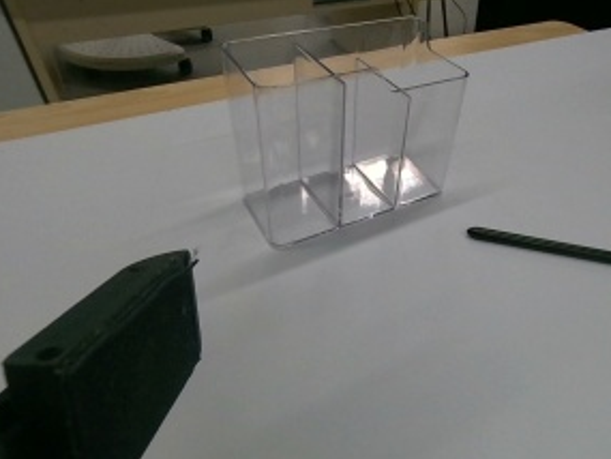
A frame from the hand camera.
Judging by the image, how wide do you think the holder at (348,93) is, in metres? 0.131 m
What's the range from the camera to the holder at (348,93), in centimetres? 22.9 cm
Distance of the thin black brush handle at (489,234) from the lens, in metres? 0.289 m
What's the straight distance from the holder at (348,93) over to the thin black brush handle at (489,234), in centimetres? 12.5 cm
